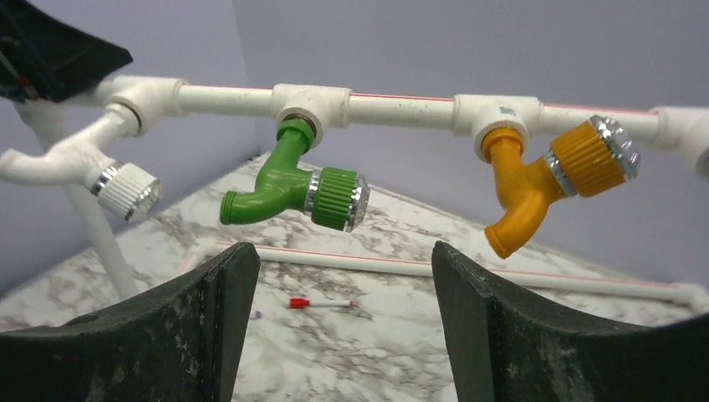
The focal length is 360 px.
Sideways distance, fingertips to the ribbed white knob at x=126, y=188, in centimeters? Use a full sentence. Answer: The left/right gap between the gripper fingers and the ribbed white knob at x=126, y=188 measures 15.4 centimeters to the left.
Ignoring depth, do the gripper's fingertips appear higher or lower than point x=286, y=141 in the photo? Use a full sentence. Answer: The gripper's fingertips are lower in the photo.
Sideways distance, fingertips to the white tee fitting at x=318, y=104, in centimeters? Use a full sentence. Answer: The left/right gap between the gripper fingers and the white tee fitting at x=318, y=104 measures 2.3 centimeters to the left.
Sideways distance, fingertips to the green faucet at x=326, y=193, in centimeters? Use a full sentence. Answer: The left/right gap between the gripper fingers and the green faucet at x=326, y=193 measures 1.2 centimeters to the left.
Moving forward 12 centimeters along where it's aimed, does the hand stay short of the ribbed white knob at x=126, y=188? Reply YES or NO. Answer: NO
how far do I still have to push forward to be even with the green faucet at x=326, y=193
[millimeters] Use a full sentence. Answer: To be level with the green faucet at x=326, y=193, the gripper must still advance 59 millimeters.
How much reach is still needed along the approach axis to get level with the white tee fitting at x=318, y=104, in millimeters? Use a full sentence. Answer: In the gripper's forward direction, the gap from the tips to the white tee fitting at x=318, y=104 measures 153 millimeters.
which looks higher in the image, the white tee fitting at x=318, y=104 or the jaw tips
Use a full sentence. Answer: The white tee fitting at x=318, y=104 is higher in the image.
